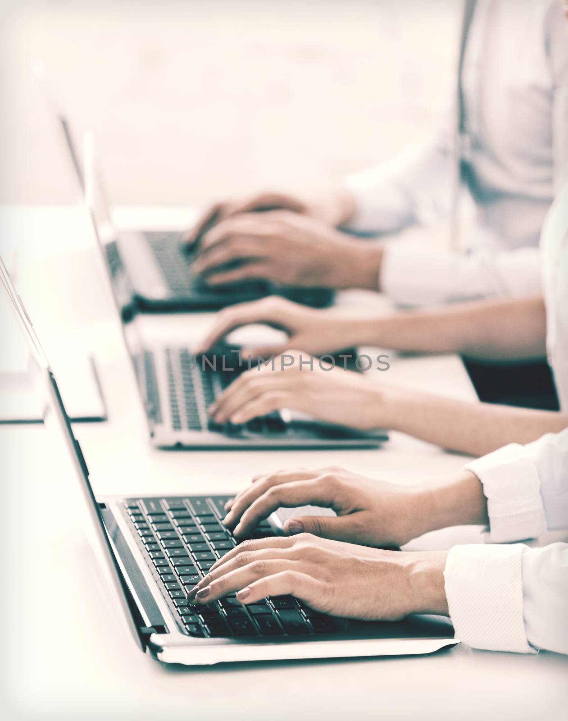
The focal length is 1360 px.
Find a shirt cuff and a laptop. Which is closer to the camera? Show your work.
Shirt cuff: pixel (487, 597), depth ≈ 92.0 cm
Laptop: pixel (196, 377), depth ≈ 126.5 cm
Comparison: 92.0 < 126.5
Closer: shirt cuff
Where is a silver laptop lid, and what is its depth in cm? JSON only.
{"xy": [115, 270], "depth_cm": 131.8}
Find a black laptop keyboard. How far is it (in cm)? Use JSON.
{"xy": [192, 559], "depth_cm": 96.6}
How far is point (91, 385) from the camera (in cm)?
122.4
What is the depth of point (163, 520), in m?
1.011
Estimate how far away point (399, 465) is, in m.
1.133
